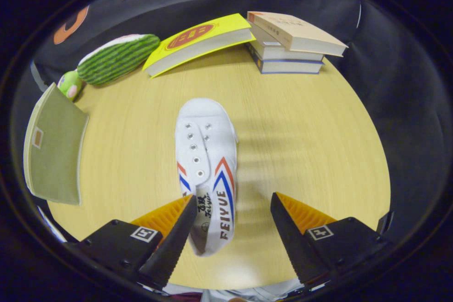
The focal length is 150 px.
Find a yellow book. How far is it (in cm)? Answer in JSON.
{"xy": [197, 42], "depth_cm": 23.3}
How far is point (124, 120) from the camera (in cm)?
24.8
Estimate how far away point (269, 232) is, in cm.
16.8
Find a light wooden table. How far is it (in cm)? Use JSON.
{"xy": [301, 145], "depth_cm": 22.7}
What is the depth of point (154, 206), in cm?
18.1
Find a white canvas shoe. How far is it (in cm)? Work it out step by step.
Location: (208, 154)
Edges: (178, 177), (235, 177)
Apparent size = 235 − 178 = 57 px
True size ≈ 6.8 cm
Depth = focal length × true size / apparent size = 150 × 6.8 / 57 = 17.9 cm
